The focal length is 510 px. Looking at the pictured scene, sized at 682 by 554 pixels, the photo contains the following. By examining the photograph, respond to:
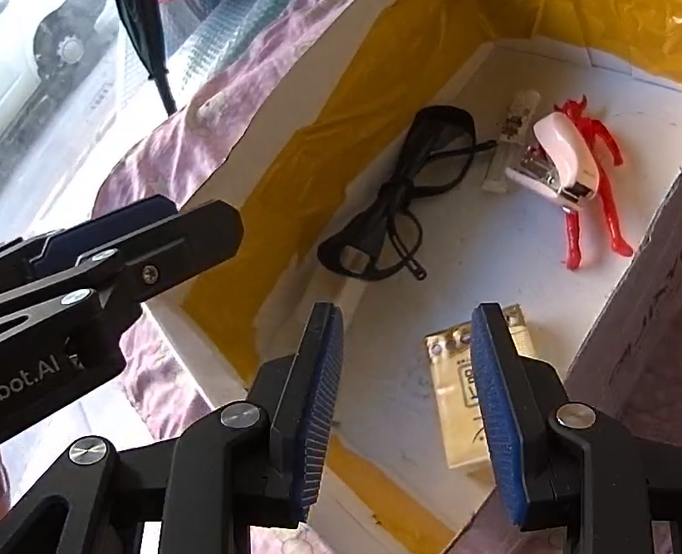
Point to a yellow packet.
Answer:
(472,401)

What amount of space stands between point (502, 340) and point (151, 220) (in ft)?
0.442

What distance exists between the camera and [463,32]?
1.134 ft

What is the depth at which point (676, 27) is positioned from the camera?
0.223m

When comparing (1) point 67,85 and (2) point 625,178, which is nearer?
(2) point 625,178

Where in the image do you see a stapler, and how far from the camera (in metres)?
(559, 163), 0.253 metres

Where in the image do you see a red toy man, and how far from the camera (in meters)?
(610, 218), 0.248 meters

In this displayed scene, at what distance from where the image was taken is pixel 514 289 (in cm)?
28.2

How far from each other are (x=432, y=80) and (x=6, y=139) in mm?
4368

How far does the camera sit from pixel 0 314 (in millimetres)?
105

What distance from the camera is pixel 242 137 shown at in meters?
0.281

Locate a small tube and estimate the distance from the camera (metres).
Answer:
[512, 139], 0.314 metres

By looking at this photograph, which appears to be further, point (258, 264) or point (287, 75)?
point (258, 264)

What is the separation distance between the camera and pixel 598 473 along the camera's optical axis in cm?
6.6

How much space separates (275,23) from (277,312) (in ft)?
1.308

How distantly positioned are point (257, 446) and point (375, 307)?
9.76 inches

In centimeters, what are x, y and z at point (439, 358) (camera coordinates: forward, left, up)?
(26.1, -5.0, -4.3)

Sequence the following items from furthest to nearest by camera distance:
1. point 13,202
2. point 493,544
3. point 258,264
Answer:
1. point 13,202
2. point 258,264
3. point 493,544

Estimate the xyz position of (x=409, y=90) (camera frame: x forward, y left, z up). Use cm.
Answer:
(34.4, -4.7, 13.2)

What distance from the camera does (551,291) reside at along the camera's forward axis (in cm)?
26.9

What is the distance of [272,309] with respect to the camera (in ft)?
1.148
